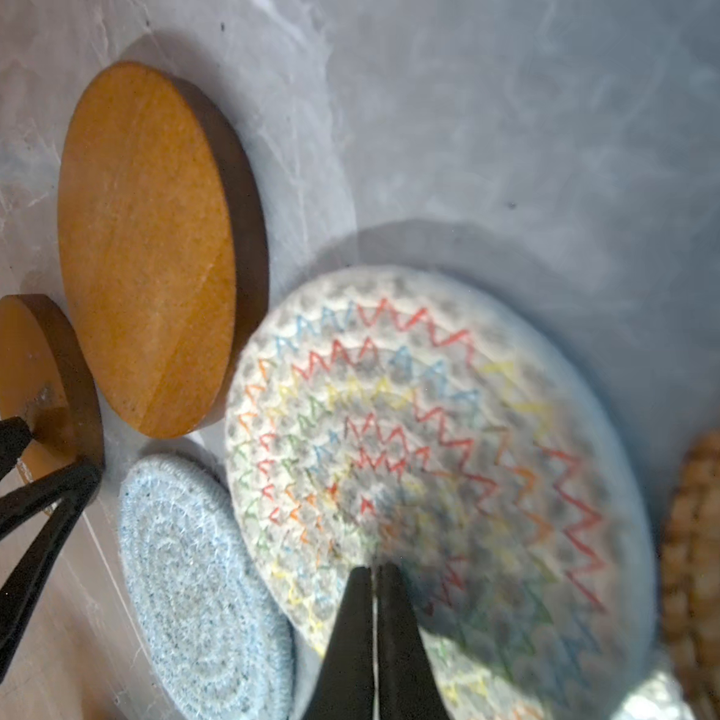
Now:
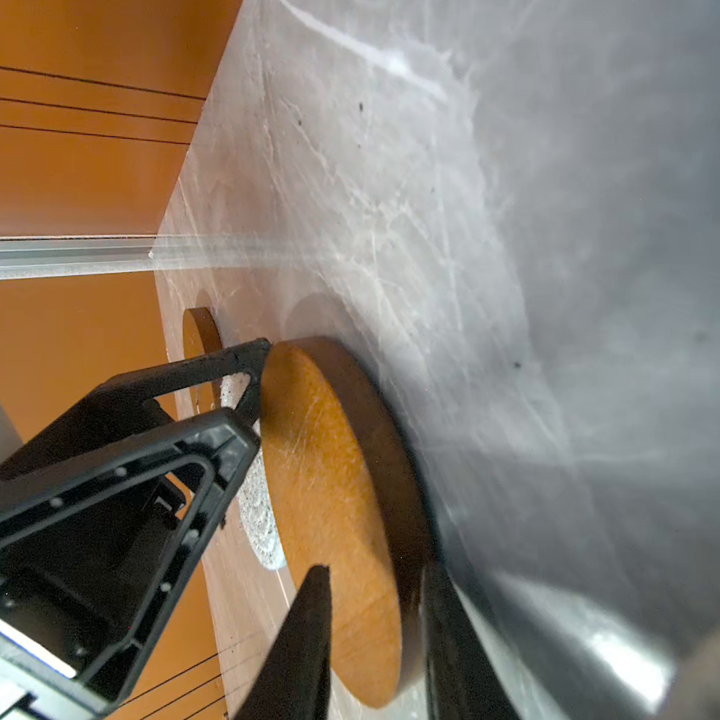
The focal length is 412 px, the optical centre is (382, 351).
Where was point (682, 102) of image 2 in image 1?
[455, 91]
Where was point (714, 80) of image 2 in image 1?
[471, 81]
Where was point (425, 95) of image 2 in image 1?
[287, 35]
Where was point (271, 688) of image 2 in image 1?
on the gripper
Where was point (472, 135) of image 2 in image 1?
[325, 80]
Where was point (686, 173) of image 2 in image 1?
[455, 136]
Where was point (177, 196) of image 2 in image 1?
out of view
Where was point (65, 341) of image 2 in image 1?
out of view
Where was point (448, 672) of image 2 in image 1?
on the gripper
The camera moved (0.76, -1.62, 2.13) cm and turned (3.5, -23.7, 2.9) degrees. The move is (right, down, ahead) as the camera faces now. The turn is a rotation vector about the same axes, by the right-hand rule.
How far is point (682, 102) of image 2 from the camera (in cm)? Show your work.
In image 1: (455, 91)
Lens distortion: small, but non-square pixels can throw off triangulation
Depth ≈ 4.8 cm
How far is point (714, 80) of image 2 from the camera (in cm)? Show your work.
In image 1: (471, 81)
Lens distortion: small, but non-square pixels can throw off triangulation
Depth ≈ 4.5 cm
